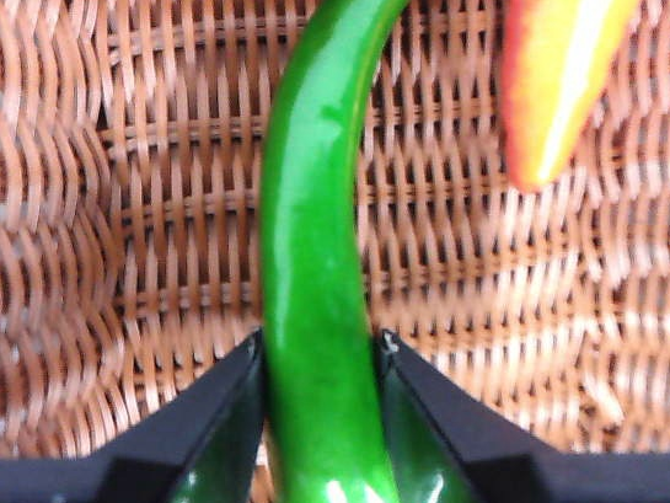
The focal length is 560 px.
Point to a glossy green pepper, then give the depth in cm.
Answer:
(314, 249), 11.5 cm

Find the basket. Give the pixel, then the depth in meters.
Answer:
(106, 186), 0.141 meters

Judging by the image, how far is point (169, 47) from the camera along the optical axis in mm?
142

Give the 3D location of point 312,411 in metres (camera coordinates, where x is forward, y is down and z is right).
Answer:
(0.112, 0.032, -0.004)

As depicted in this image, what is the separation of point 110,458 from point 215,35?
0.106 metres

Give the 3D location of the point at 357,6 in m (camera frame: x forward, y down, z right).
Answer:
(0.124, -0.055, 0.005)

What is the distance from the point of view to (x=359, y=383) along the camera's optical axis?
0.113 meters

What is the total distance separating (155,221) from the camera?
5.70 inches

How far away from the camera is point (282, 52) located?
146 millimetres

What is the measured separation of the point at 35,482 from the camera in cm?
6.9

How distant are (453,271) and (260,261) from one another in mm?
60

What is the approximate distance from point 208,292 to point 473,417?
0.082 meters

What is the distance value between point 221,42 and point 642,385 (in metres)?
0.145

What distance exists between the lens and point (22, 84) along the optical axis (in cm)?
11.9

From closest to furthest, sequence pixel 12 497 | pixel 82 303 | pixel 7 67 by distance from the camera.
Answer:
pixel 12 497, pixel 7 67, pixel 82 303

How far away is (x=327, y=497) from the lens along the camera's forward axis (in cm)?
11.1

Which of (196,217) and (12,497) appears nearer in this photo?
(12,497)

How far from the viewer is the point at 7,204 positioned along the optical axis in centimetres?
11.3
